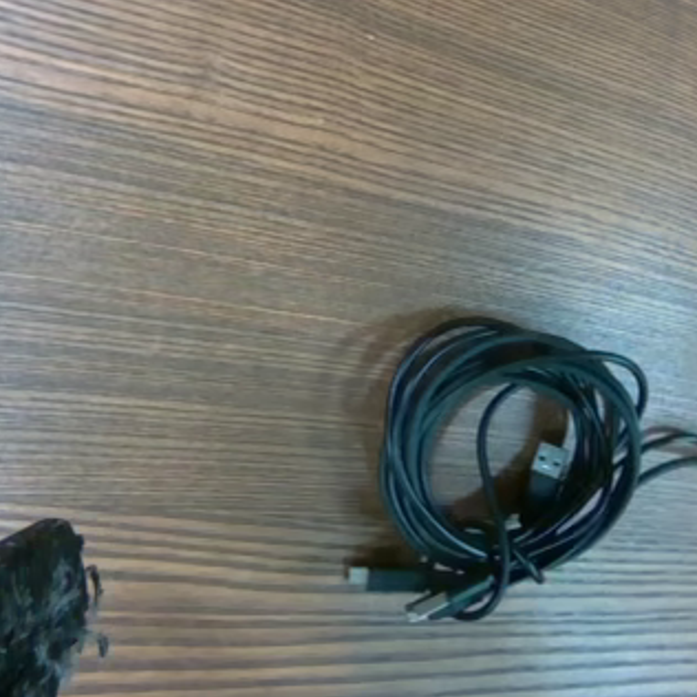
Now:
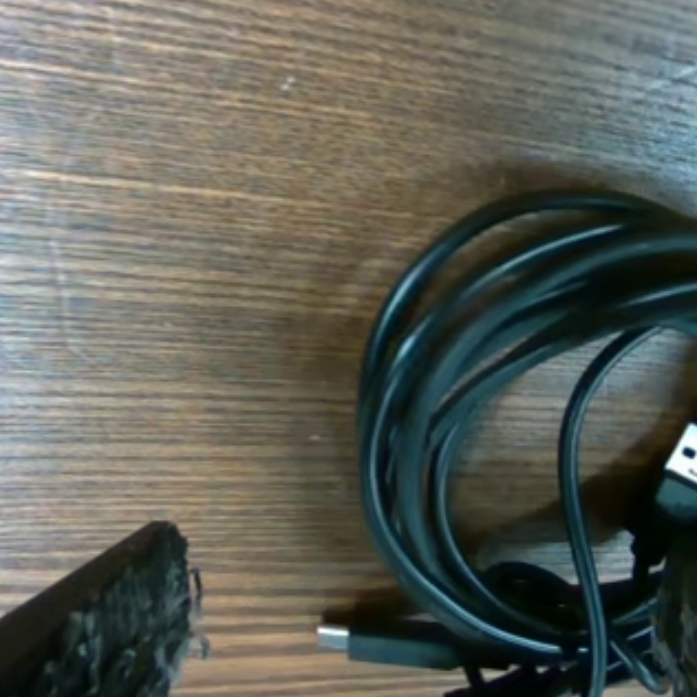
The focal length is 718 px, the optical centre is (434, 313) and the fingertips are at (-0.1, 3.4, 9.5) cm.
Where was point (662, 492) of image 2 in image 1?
[532, 483]
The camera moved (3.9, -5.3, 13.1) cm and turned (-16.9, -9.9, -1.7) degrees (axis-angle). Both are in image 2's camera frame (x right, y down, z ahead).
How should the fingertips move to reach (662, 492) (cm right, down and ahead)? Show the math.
In image 1: (532, 483)
Lens distortion: small
Without the rotation = (532, 483) rotated by (16.9, 9.9, 1.7) degrees = (657, 275)
Shift in y = 275 - 492 = -217 px
Pixels from centre = 275 - 313 = -38 px
Depth = (focal length * move down - pixels from centre * move ahead) / shift = (718 * (-5.3) - (-38) * 13.1) / (-217) = (-3805.4 - (-497.8)) / (-217) = -3307.6 / (-217) = 15.2 cm
Right of the camera = (x - centre x) * depth / focal length = (662 - 434) * 15.2 / 718 = 4.8 cm
Down from the camera = (y - centre y) * depth / focal length = (492 - 313) * 15.2 / 718 = 3.8 cm
From the fingertips = (right, down, depth) - fingertips = (4.8, 3.8, 15.2) - (-0.1, 3.4, 9.5) = (4.9, 0.4, 5.7) cm
Between the fingers? no
